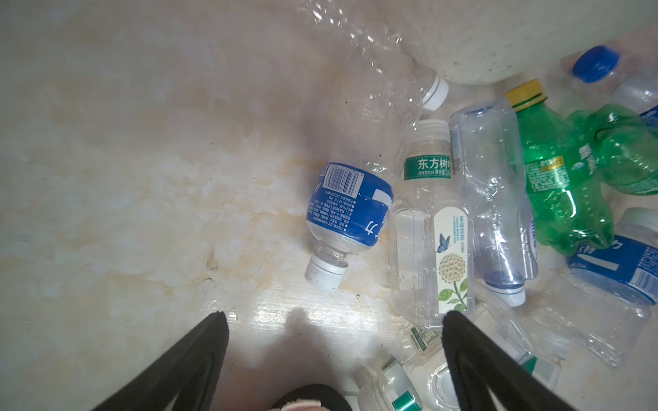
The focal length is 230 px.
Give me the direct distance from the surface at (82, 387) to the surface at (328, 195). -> roughly 261 millimeters
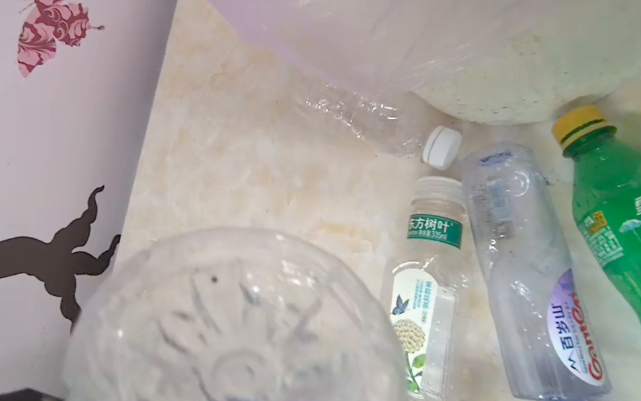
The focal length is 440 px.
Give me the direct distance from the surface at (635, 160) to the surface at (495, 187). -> roughly 81 millimeters
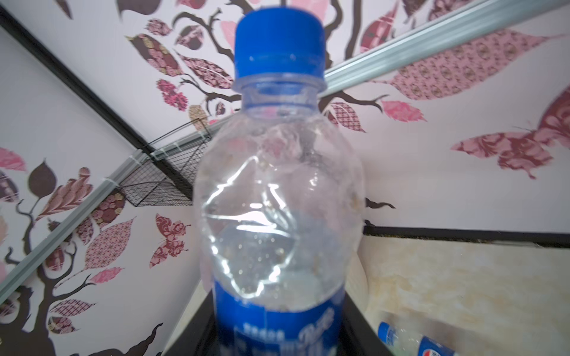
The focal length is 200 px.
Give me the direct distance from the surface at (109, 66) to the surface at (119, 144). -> roughly 252 millimeters
